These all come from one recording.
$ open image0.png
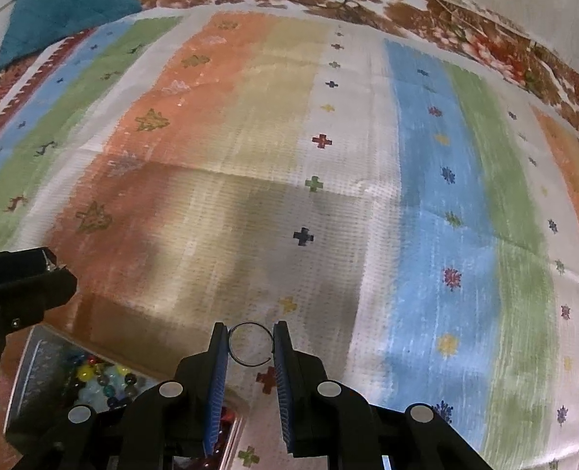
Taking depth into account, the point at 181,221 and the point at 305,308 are 12.7 centimeters apart.
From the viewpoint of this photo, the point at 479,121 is 36.1 centimeters away.
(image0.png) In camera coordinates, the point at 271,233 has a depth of 24.5 centimeters.
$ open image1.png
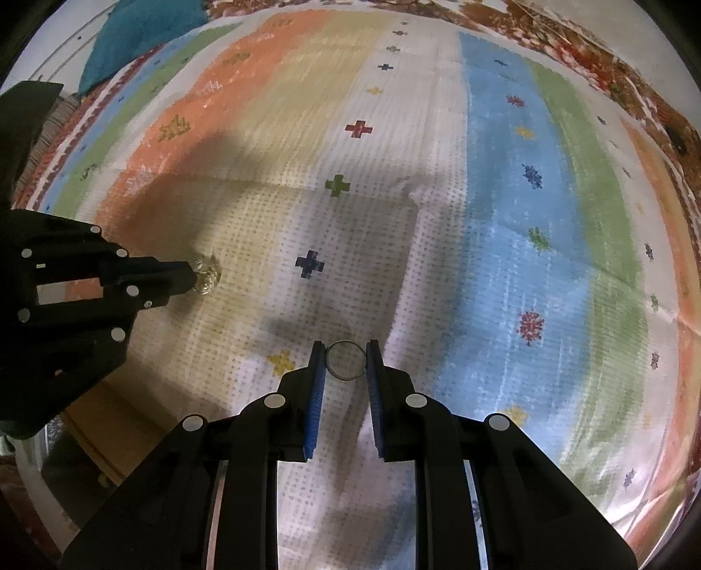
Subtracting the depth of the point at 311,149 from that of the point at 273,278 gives -2.6 centimeters.
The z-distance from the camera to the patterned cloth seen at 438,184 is 16.1 centimeters.
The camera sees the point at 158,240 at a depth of 16.1 centimeters.
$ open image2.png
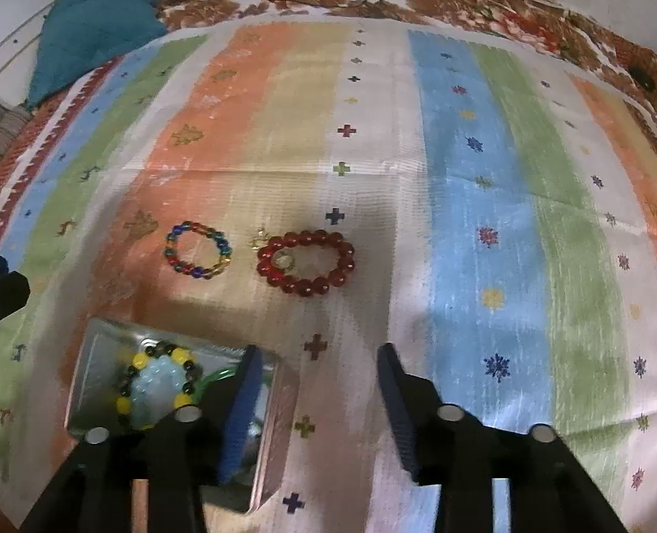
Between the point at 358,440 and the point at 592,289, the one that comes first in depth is the point at 358,440.
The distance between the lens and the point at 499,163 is 29.6 centimeters.
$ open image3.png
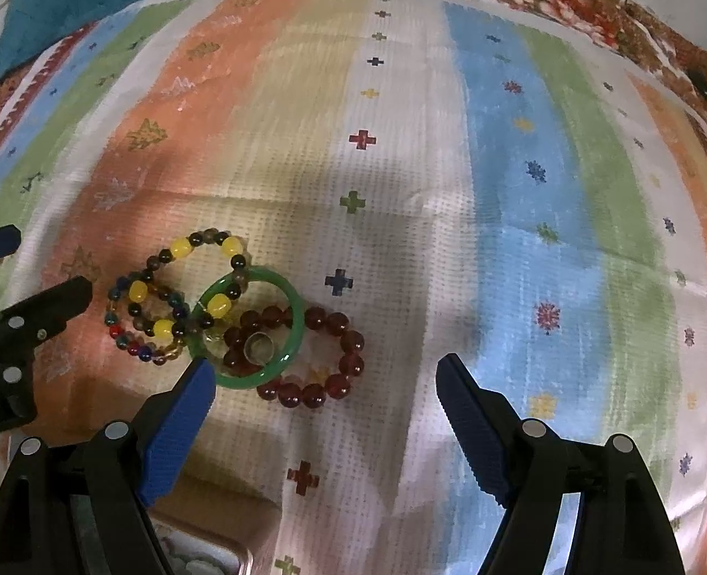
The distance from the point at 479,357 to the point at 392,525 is 10.7 centimeters.
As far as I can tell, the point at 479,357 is 18.5 centimeters from the camera.
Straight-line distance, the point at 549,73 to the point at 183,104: 40.7 centimeters.
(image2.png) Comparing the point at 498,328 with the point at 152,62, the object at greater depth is the point at 152,62.
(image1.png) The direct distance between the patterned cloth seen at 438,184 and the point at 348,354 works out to 12.0 centimeters.
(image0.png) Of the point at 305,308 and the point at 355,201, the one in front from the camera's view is the point at 305,308.
